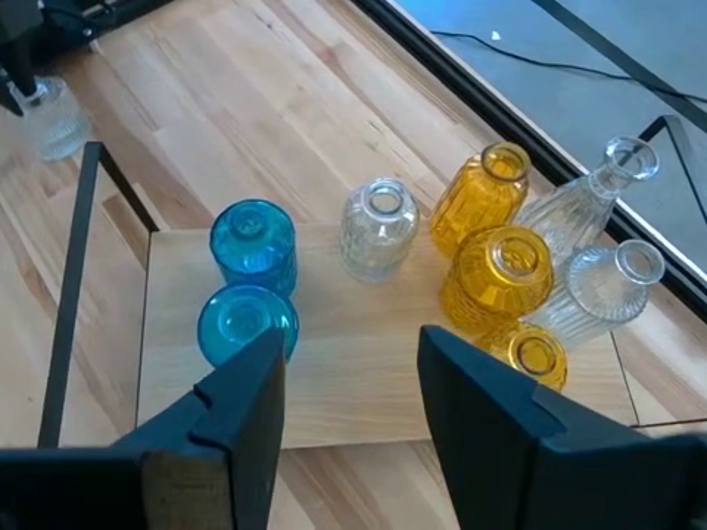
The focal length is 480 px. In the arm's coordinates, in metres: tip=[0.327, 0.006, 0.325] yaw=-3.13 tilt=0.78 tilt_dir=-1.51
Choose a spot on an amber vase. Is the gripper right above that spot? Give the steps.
Amber vase: at (523, 345)
Where the gripper would land: (340, 440)
Error right in the image ≈ 0.120 m
Error up in the image ≈ 0.052 m
Image right, in the arm's axes = (cos(yaw), sin(yaw)) = (cos(-3.13), sin(-3.13)) = (-1.000, -0.012)
Image up, in the arm's axes = (-sin(yaw), cos(yaw)) = (0.012, -1.000)
Move = error right × image right + error up × image up = 0.120 × (-1.000, -0.012) + 0.052 × (0.012, -1.000) = (-0.119, -0.053) m
New position = tip + move = (0.327, 0.006) + (-0.119, -0.053) = (0.208, -0.047) m
Length of the move = √((-0.119)² + (-0.053)²) = 0.130 m
Lined up (within 0.02 m)? 0.130 ≥ 0.02, so no
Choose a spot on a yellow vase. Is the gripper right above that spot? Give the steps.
Yellow vase: at (480, 200)
Where the gripper would land: (340, 440)
Error right in the image ≈ 0.110 m
Error up in the image ≈ 0.166 m
Image right, in the arm's axes = (cos(yaw), sin(yaw)) = (cos(-3.13), sin(-3.13)) = (-1.000, -0.012)
Image up, in the arm's axes = (-sin(yaw), cos(yaw)) = (0.012, -1.000)
Move = error right × image right + error up × image up = 0.110 × (-1.000, -0.012) + 0.166 × (0.012, -1.000) = (-0.108, -0.167) m
New position = tip + move = (0.327, 0.006) + (-0.108, -0.167) = (0.219, -0.161) m
Length of the move = √((-0.108)² + (-0.167)²) = 0.199 m
Lined up (within 0.02 m)? 0.199 ≥ 0.02, so no
